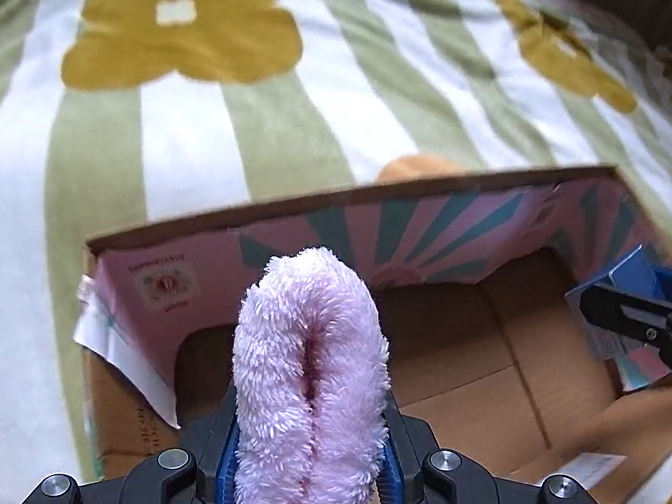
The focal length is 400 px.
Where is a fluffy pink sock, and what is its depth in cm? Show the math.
Position in the image: (311, 348)
Edge pixels: (237, 411), (383, 409)
Span in the image = sqrt((383 - 237)^2 + (411 - 409)^2) = 146 px
Actual span ≈ 3.1 cm
Depth = focal length * actual span / span in the image = 400 * 3.1 / 146 = 8.5 cm
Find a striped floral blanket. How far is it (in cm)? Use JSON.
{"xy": [44, 106], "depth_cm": 26.1}
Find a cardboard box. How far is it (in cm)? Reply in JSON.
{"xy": [491, 360], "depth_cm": 24.4}
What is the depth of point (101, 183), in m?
0.23
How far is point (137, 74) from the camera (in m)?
0.30
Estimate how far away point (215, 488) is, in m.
0.07
